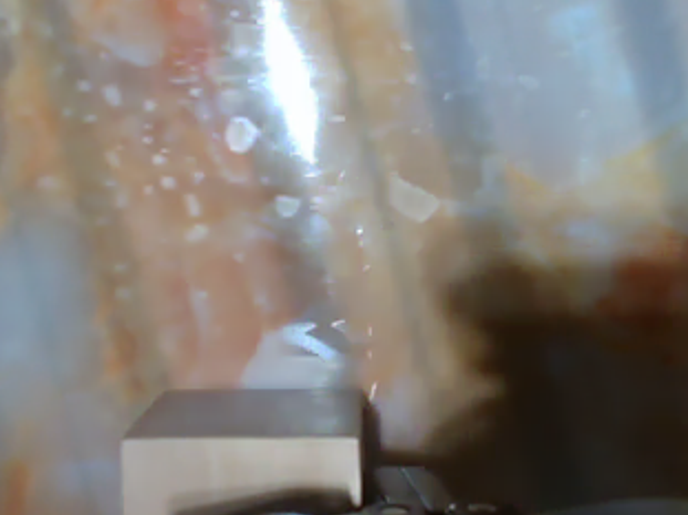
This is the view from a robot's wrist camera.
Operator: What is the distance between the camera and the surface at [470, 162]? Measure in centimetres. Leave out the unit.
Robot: 24.0
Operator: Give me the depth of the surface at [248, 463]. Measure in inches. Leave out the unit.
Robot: 7.4
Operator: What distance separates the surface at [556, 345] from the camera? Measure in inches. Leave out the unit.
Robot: 9.6
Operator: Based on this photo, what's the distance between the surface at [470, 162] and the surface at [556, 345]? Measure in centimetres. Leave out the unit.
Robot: 4.8
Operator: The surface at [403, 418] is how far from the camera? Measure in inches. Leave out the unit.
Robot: 9.7
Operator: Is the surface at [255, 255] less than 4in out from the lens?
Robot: no
